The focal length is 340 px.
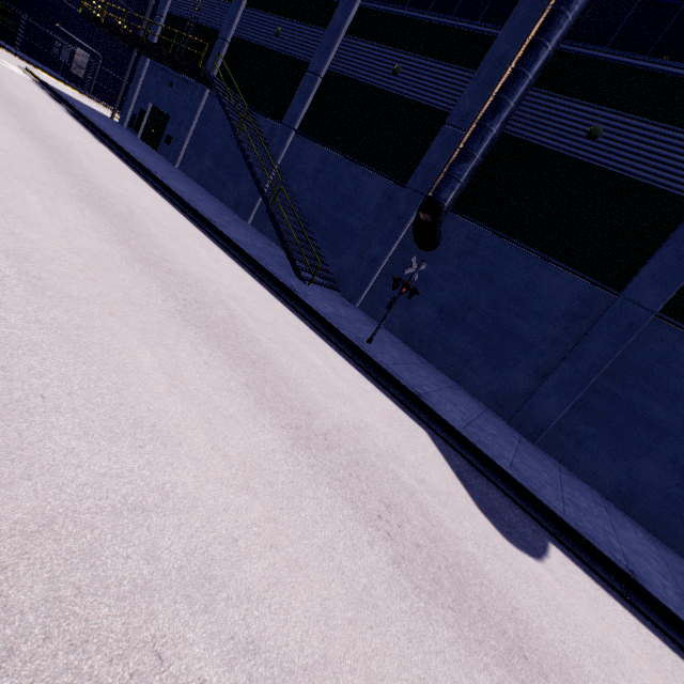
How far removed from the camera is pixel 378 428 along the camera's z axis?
6.31m

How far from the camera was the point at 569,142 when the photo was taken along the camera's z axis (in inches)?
422

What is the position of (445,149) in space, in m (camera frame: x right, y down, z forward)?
(3.78, -7.06, 12.52)

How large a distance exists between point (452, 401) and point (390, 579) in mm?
6892

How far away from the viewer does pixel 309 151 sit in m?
16.0

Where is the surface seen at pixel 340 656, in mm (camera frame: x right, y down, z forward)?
(-12, 2385, 2592)

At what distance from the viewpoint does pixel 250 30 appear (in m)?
18.5

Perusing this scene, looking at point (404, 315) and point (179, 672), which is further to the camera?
point (404, 315)

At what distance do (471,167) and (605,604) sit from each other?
1124cm

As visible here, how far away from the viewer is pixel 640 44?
10.0 metres

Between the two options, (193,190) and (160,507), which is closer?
(160,507)

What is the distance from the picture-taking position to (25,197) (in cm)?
641

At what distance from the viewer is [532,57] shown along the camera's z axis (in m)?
10.0

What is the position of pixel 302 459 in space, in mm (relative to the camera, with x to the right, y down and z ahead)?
(-495, 1486, 4344)

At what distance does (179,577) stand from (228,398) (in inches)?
92.3

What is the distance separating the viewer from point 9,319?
3645 mm

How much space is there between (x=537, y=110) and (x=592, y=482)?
11.8m

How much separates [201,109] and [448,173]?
1718 cm

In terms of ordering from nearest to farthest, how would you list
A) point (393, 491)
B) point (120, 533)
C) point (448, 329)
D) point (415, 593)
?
point (120, 533) < point (415, 593) < point (393, 491) < point (448, 329)

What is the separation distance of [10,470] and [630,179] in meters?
14.2

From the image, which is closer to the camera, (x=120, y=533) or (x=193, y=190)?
(x=120, y=533)

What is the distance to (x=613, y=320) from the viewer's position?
979 centimetres

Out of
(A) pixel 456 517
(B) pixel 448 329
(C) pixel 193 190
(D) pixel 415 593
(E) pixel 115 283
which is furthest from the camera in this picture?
(C) pixel 193 190
